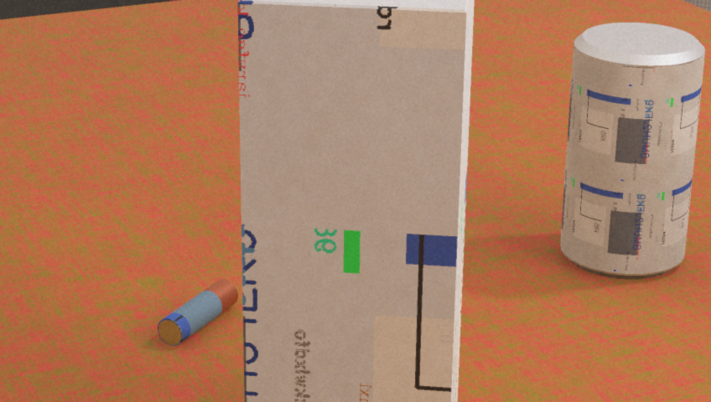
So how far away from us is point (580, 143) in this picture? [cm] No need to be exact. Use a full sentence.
Looking through the camera, point (580, 143) is about 81cm away.
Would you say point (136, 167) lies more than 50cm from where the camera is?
Yes.
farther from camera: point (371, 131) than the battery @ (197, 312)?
No.
